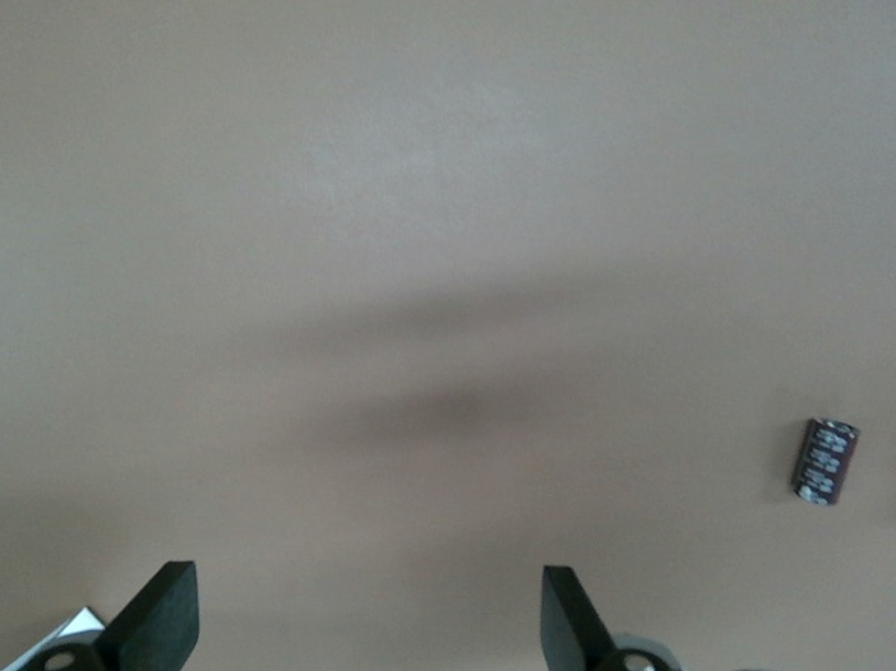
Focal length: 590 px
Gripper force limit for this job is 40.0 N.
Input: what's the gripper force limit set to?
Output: The gripper force limit is 40.0 N.
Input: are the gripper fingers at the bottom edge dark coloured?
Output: yes, they are
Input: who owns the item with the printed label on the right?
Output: can't tell from the photo
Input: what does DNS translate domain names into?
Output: IP addresses
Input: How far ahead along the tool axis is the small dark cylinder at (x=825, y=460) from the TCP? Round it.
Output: 27 centimetres
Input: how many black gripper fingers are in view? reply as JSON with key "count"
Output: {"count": 2}
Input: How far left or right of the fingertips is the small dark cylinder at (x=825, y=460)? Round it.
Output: right: 32 centimetres
